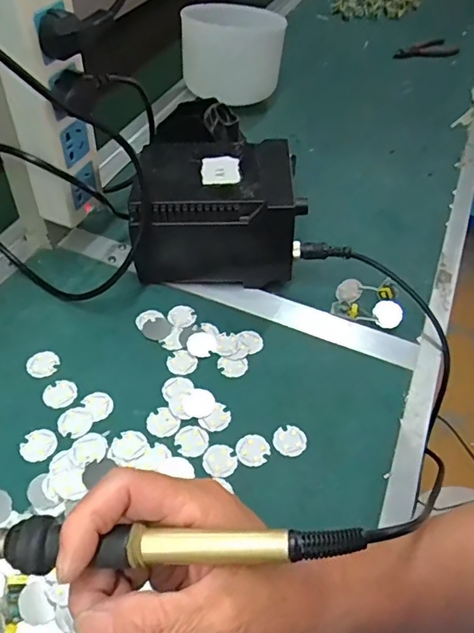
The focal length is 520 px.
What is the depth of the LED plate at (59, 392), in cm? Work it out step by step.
Endpoints: (42, 394), (78, 394)
Real span: about 2.7 cm
Span in pixels = 78 - 42 = 36 px
Depth = focal length * real span / span in pixels = 520 * 2.7 / 36 = 39.0 cm
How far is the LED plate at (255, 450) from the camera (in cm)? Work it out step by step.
Endpoints: (235, 450), (270, 450)
Real span: about 2.5 cm
Span in pixels = 270 - 235 = 35 px
Depth = focal length * real span / span in pixels = 520 * 2.5 / 35 = 37.1 cm
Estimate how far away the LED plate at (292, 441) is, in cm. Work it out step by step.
Endpoints: (272, 441), (307, 441)
Real span: about 2.6 cm
Span in pixels = 307 - 272 = 35 px
Depth = focal length * real span / span in pixels = 520 * 2.6 / 35 = 38.6 cm
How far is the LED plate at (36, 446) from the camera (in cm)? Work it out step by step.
Endpoints: (19, 445), (57, 445)
Real span: about 2.7 cm
Span in pixels = 57 - 19 = 38 px
Depth = focal length * real span / span in pixels = 520 * 2.7 / 38 = 36.9 cm
